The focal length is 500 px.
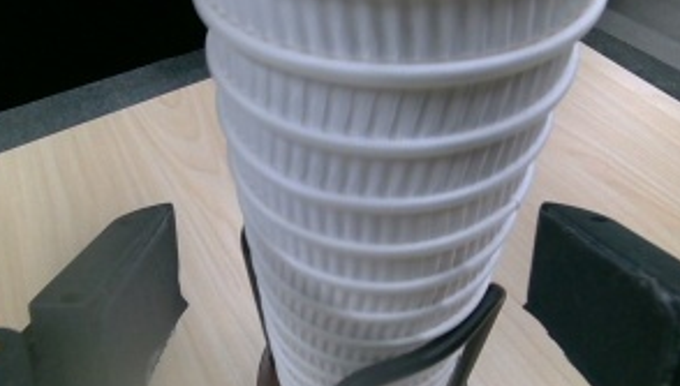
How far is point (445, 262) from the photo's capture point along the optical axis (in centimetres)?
11.5

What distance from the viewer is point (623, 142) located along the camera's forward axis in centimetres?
38.3

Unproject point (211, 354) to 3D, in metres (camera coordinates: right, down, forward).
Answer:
(-0.073, 0.092, 0.278)

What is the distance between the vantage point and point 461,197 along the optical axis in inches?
3.83

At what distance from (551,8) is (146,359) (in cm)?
8.1

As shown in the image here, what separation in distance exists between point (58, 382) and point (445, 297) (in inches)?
3.59

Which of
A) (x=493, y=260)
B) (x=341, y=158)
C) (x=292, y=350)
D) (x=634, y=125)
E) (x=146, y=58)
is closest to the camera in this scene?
(x=341, y=158)

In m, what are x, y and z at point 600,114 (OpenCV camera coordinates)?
(0.202, -0.061, 0.404)

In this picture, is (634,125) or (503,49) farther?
(634,125)

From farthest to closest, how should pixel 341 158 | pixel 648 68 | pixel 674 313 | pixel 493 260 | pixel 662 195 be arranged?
pixel 648 68, pixel 662 195, pixel 493 260, pixel 341 158, pixel 674 313

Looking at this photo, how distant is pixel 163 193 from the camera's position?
359 millimetres

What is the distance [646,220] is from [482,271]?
260 millimetres

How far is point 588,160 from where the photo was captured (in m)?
0.37

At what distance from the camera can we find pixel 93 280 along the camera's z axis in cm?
6.8

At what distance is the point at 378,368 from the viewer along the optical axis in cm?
14.2

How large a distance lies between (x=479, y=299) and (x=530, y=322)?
15.9 centimetres

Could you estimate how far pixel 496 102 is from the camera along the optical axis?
8.4 cm

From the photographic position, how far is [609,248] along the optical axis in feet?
0.27

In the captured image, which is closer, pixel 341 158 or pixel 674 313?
pixel 674 313

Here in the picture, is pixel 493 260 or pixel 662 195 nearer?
pixel 493 260

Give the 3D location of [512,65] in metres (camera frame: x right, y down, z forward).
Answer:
(0.026, -0.019, 0.077)

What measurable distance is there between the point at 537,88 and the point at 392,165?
0.03 m

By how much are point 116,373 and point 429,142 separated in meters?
0.06
